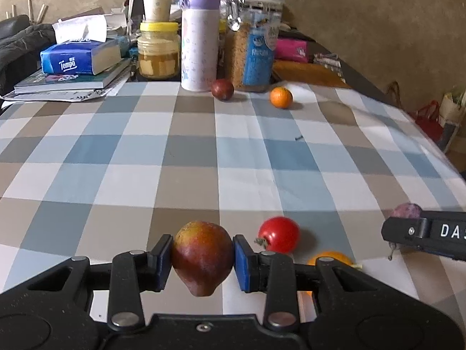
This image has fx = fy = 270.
Tell me how wide the dark fruit at [221, 88] is. -> 1.5 inches
What is the distance between the camera and the orange at [281, 98]? -> 16.1 inches
The dark fruit at [221, 88] is how far from the camera? -> 16.3 inches
